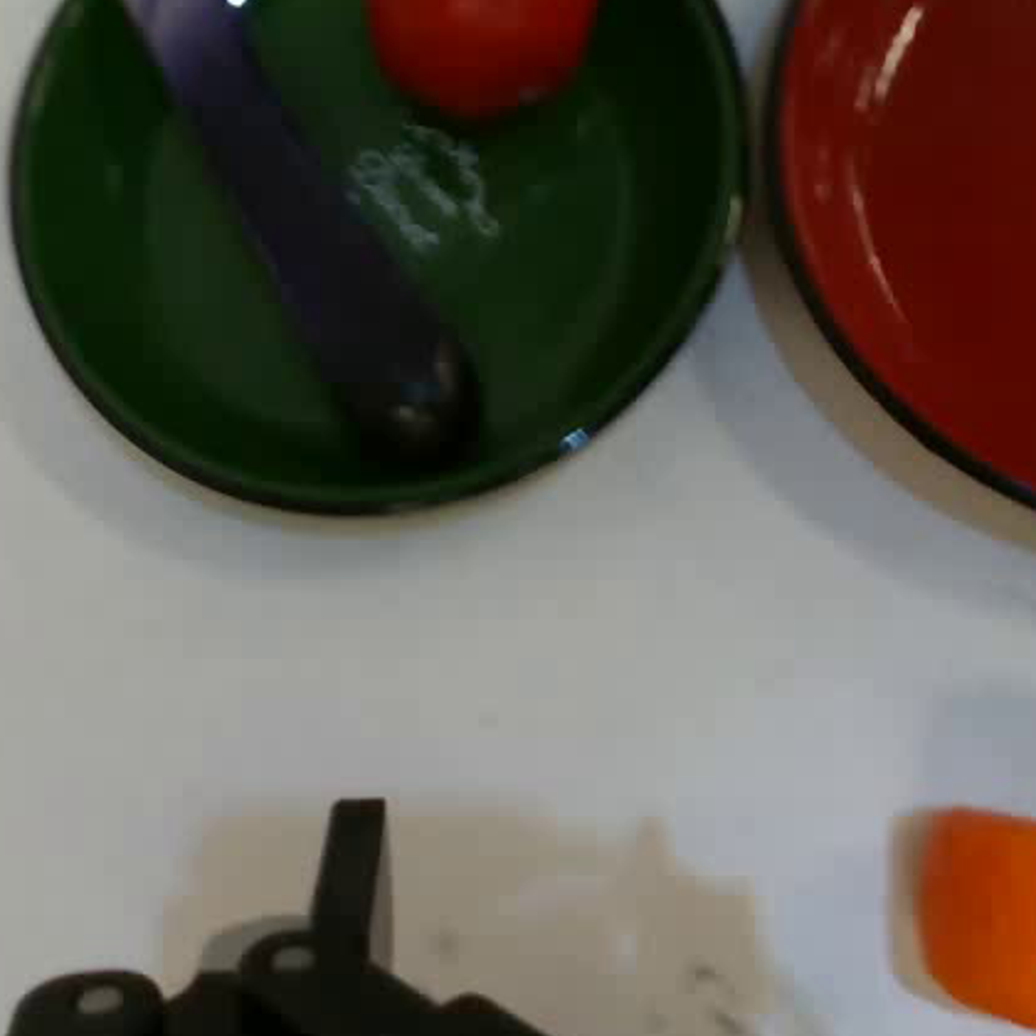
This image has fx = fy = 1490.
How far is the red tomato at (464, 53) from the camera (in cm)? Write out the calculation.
Actual span: about 6.1 cm
Endpoints: (376, 53), (580, 53)
Span in pixels = 580 - 376 = 204 px
Depth = focal length * actual span / span in pixels = 1490 * 6.1 / 204 = 44.6 cm
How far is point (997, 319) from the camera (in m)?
0.428
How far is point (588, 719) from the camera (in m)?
0.431
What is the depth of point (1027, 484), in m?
0.398
